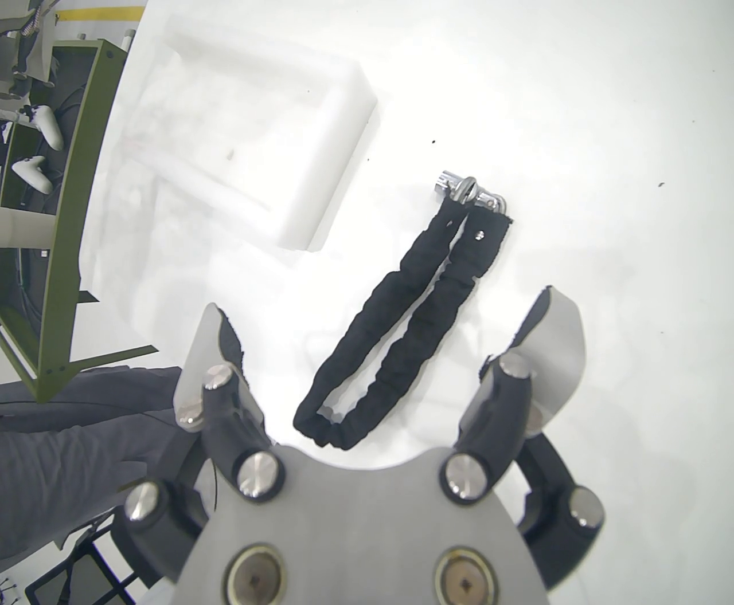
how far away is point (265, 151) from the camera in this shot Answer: 27.1 cm
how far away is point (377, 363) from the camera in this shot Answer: 26.3 cm
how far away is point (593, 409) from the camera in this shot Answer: 20.7 cm
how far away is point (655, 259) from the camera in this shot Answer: 18.8 cm
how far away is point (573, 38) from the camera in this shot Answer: 19.3 cm
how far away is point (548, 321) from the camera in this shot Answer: 9.1 cm
